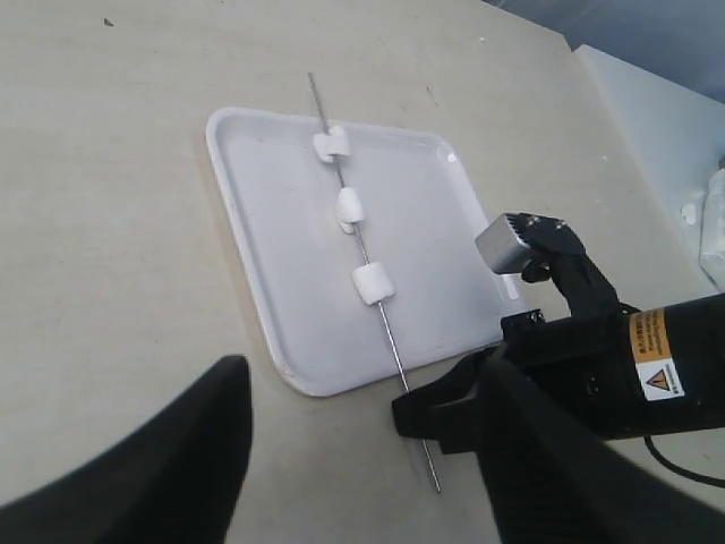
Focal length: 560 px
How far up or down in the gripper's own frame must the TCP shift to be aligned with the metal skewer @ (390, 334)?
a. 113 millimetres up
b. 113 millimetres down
b. 113 millimetres down
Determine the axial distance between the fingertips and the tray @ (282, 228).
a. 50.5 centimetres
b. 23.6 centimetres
b. 23.6 centimetres
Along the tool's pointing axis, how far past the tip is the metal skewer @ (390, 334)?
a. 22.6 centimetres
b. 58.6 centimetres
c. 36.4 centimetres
a. 22.6 centimetres
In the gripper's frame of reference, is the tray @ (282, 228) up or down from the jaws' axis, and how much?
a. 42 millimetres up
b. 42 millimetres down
b. 42 millimetres down
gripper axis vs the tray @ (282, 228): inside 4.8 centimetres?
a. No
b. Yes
a. No
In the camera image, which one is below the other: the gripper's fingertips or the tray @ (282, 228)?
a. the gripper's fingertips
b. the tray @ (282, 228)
a. the gripper's fingertips
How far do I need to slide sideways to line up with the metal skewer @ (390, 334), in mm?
18 millimetres to the right
